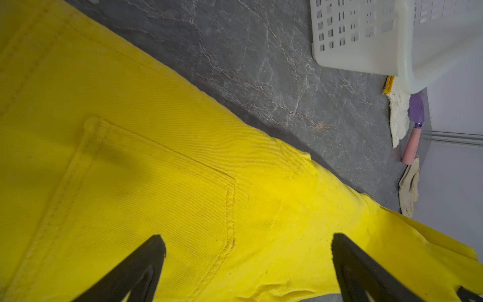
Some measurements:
**Question:** What is the remaining forward travel for the fingers to reach the white perforated basket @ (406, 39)? I need it in centimetres. Leave out the unit.
**Answer:** 7.9

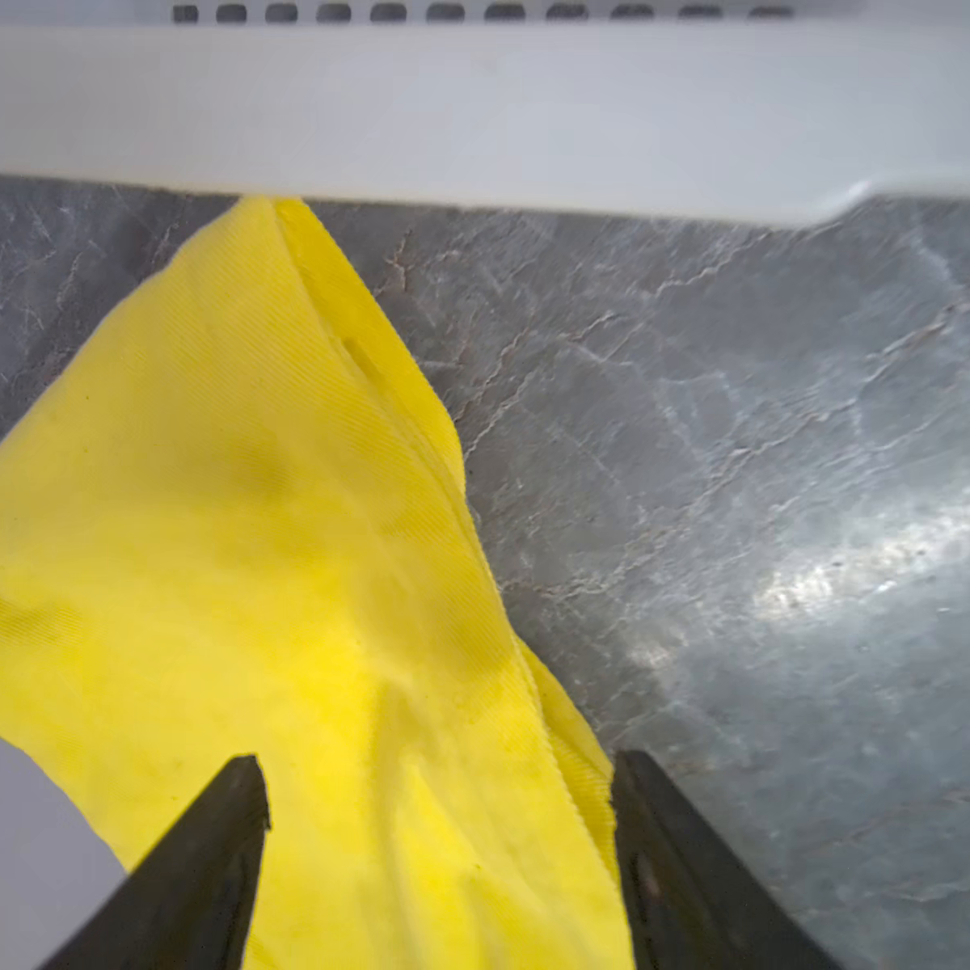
**Question:** What is the remaining forward travel for the fingers to reach the big bright-yellow soft cloth trousers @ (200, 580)? I need it in centimetres. Leave out the unit.
**Answer:** 7.4

